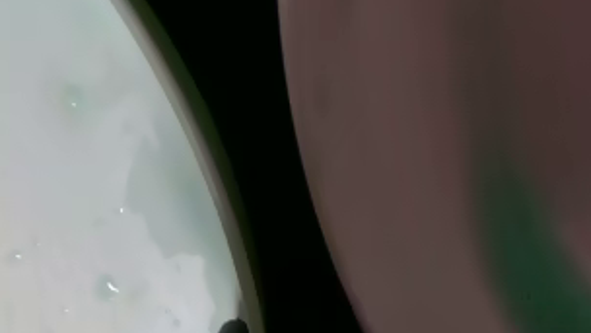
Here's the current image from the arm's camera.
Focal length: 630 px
**Question:** How far away from the viewer does the surface at (455, 110) sit? Reply in plain English.
**Answer:** Estimated at 74mm.

**Question:** How far away from the viewer does the surface at (560, 92) sit? Reply in plain English.
**Answer:** Estimated at 71mm.

**Question:** How far away from the viewer does the surface at (197, 121) sit? Reply in plain English.
**Answer:** Estimated at 85mm.

**Question:** How far away from the viewer does the surface at (94, 320) sit? Reply in plain English.
**Answer:** Estimated at 103mm.

**Question:** How far away from the viewer does the surface at (490, 226) sit? Reply in plain English.
**Answer:** Estimated at 78mm.

**Question:** How far away from the viewer does the surface at (259, 304) sit? Reply in plain English.
**Answer:** Estimated at 92mm.

**Question:** Report the depth value at the surface at (193, 275). Reply in plain English.
**Answer:** The camera is 93mm from the surface at (193, 275).

**Question:** Distance, the surface at (560, 92) to the surface at (197, 121)? Reply in plain English.
**Answer:** Looks like 45mm.

